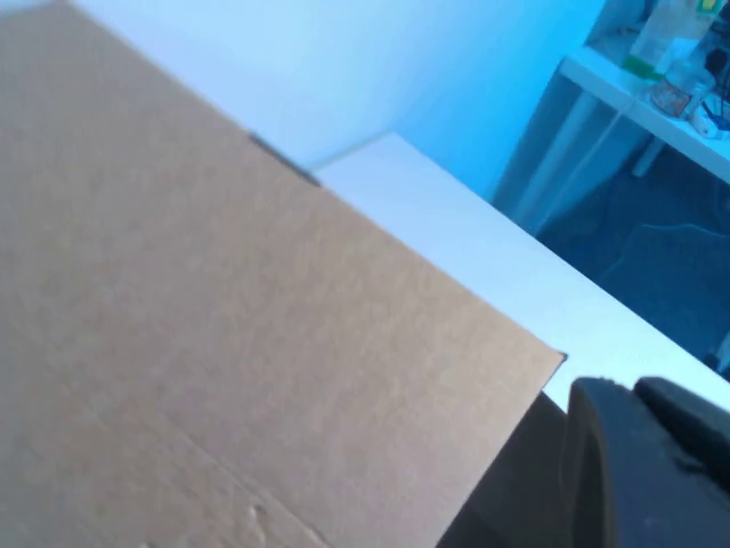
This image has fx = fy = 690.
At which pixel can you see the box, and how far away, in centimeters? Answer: (227, 287), 28 cm
